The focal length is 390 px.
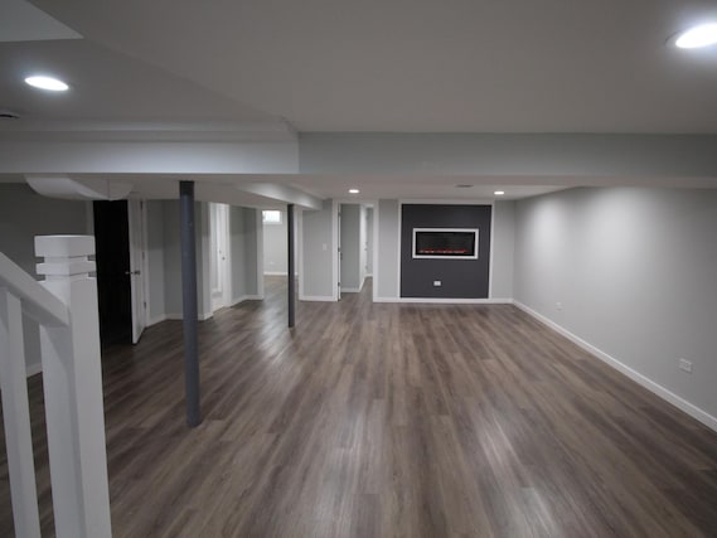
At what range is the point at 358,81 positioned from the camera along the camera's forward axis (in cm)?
159

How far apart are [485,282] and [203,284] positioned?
543cm

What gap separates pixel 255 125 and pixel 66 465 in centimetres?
190

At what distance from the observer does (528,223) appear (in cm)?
707

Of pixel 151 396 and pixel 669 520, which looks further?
pixel 151 396

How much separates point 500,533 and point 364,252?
905 centimetres

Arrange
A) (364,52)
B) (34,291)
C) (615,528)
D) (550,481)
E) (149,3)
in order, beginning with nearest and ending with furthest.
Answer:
(34,291), (149,3), (364,52), (615,528), (550,481)

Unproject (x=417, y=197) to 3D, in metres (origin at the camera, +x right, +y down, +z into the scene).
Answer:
(1.17, -1.41, 7.57)

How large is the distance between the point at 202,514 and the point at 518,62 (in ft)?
8.79

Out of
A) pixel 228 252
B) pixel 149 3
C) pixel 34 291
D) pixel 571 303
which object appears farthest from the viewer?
pixel 228 252

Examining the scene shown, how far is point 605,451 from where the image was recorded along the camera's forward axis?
8.85 ft

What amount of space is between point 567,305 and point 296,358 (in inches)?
153

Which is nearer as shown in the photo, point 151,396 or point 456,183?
point 456,183

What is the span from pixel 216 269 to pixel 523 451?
7.81 m

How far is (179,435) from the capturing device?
9.87 feet

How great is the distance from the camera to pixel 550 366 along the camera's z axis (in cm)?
439

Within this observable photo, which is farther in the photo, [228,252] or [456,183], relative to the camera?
[228,252]

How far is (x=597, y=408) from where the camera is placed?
10.9ft

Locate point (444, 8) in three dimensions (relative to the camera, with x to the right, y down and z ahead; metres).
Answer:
(0.23, -0.71, 1.05)

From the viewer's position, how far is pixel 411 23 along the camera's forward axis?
113 cm

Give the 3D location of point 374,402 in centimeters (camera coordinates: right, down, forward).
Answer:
(15, 121, 352)

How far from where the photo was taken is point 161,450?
2810 mm

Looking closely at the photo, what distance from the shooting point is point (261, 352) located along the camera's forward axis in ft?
16.3
